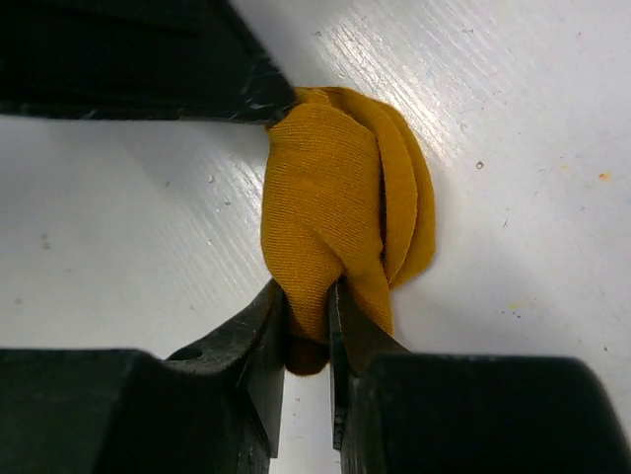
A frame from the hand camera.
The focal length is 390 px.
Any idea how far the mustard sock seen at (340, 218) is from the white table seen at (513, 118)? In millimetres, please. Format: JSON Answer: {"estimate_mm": 82}
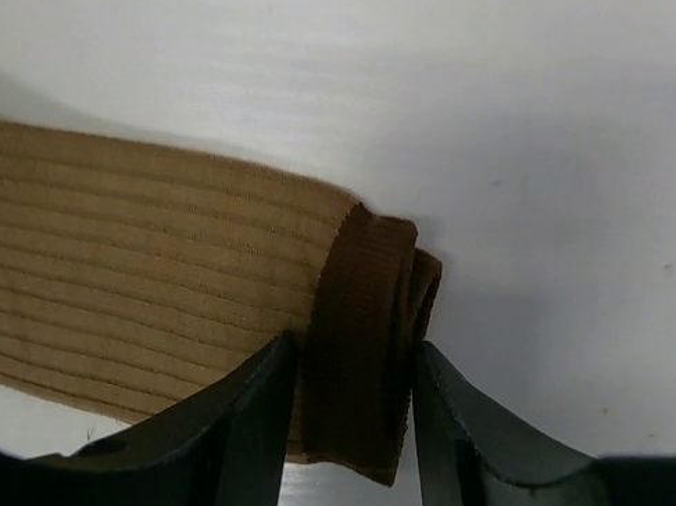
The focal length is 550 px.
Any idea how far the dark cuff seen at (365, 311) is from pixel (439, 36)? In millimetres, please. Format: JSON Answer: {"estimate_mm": 76}
